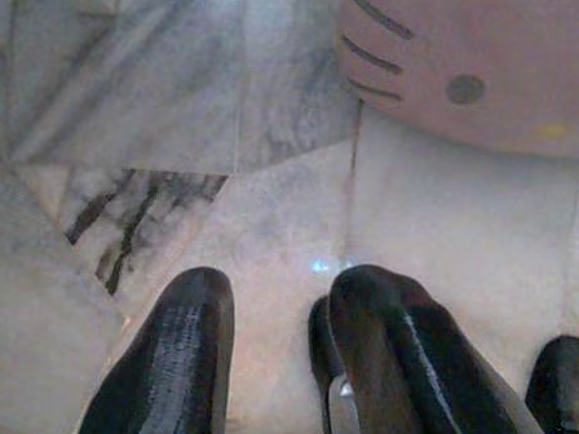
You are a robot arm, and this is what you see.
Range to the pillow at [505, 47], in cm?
Roughly 44 centimeters.

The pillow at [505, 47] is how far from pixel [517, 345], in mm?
The distance is about 368 millimeters.

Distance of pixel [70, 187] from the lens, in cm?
Maybe 65 centimeters.

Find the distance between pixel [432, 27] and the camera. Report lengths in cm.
Roughly 45 centimeters from the viewpoint.

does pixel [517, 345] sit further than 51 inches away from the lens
no

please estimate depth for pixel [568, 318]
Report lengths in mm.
Somewhere near 646 millimeters.

